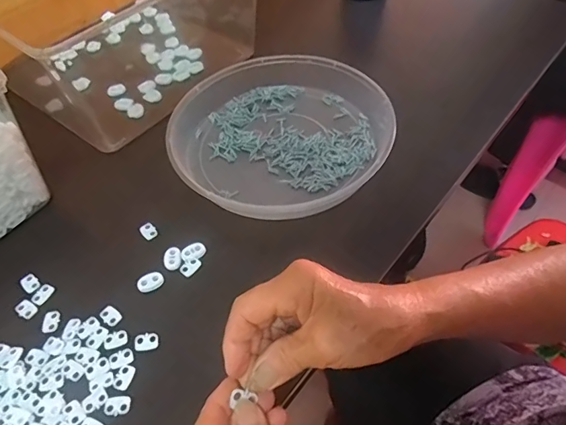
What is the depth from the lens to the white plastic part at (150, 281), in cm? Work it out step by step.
Edge pixels: (136, 287), (163, 276)
Real span parallel to the image plane ≈ 2.6 cm
Apparent span = √((163 - 136)² + (287 - 276)²) = 29 px
Focal length ≈ 440 px
Distance = focal length · real span / apparent span = 440 · 2.6 / 29 = 39.4 cm
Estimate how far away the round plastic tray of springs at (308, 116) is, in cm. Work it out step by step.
Edge pixels: (165, 137), (395, 137)
Real span parallel to the image plane ≈ 25.2 cm
Apparent span = 395 - 165 = 230 px
Distance = focal length · real span / apparent span = 440 · 25.2 / 230 = 48.2 cm
